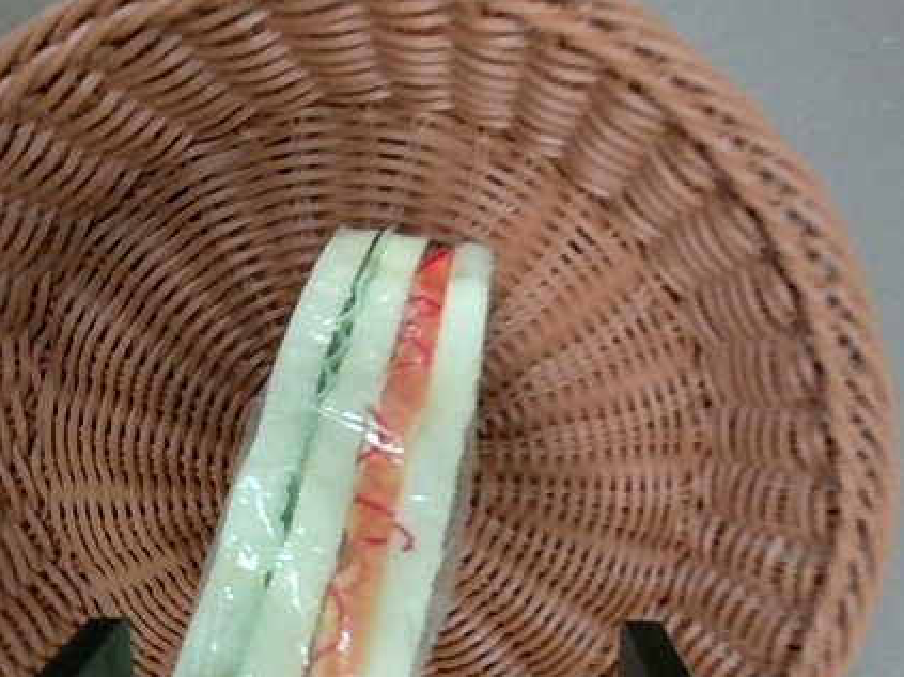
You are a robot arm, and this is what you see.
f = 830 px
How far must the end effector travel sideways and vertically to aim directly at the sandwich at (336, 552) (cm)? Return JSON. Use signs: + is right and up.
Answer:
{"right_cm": -1.1, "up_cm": 0.9}
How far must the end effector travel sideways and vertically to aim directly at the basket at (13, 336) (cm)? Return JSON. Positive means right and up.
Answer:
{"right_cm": -12.2, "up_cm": 4.6}
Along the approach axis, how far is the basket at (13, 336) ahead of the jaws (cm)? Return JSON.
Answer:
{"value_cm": 10.5}
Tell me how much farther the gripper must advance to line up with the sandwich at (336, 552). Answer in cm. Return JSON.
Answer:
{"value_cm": 2.0}
